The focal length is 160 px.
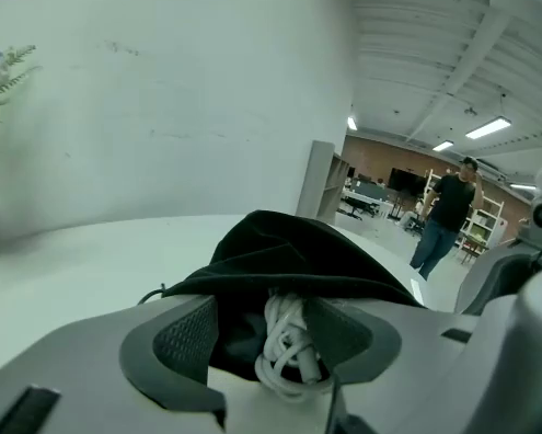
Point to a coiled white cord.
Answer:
(289, 353)

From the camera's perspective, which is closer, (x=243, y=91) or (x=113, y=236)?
(x=113, y=236)

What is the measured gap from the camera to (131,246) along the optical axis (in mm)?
211

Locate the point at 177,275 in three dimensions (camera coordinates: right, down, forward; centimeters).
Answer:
(-11.9, 7.7, 19.0)

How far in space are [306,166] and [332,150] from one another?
18.1 centimetres

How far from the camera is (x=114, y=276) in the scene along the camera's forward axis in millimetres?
153

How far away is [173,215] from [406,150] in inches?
238.52

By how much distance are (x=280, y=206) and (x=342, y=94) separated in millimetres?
1195

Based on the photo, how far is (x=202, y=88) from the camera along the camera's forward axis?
0.30m

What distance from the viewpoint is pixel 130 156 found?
0.24 metres

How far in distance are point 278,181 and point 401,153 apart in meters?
5.46

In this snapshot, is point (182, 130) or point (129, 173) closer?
point (129, 173)

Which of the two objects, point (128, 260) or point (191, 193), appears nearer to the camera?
point (128, 260)

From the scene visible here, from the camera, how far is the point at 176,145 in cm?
31.4

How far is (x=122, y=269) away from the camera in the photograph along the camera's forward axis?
0.550 feet

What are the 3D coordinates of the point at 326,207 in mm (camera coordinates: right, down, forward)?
(521, -85, 1507)

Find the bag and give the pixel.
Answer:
(296, 250)

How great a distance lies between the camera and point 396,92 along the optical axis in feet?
7.61

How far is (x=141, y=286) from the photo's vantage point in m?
0.16
